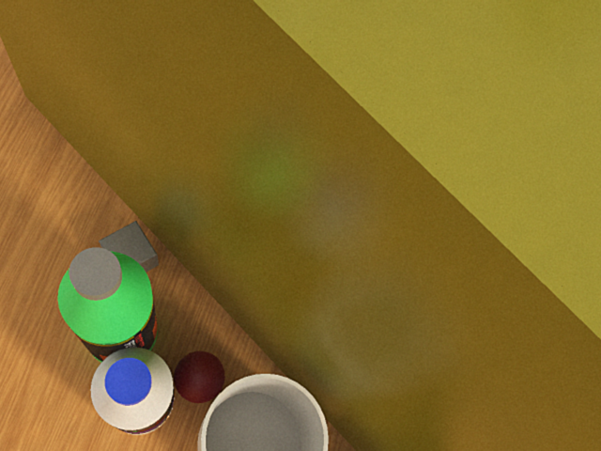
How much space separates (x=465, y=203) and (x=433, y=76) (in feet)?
0.153

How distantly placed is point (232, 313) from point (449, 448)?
256mm

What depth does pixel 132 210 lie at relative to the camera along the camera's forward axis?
622 mm

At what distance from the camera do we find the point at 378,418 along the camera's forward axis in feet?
1.509

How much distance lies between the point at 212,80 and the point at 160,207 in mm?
251

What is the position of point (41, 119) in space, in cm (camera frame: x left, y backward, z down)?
(24.6, -63.9, -10.1)

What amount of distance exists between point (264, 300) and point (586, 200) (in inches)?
11.41

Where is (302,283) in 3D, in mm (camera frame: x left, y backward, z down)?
(-1, -389, 33)

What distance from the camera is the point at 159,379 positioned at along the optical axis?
472 mm

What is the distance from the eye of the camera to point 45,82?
21.30 inches

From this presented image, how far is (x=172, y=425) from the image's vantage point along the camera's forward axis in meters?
0.568

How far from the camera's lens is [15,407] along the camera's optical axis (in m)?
0.552

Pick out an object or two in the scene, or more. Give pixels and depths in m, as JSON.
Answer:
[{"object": "block", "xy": [131, 245], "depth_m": 0.576}, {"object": "bottle", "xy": [133, 391], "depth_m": 0.441}, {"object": "ball", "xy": [199, 377], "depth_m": 0.543}]

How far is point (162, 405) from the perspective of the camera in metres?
0.477

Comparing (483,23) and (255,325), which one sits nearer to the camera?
(483,23)

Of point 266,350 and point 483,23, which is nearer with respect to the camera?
point 483,23

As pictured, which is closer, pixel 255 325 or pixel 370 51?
pixel 370 51

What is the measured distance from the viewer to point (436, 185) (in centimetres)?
21.9
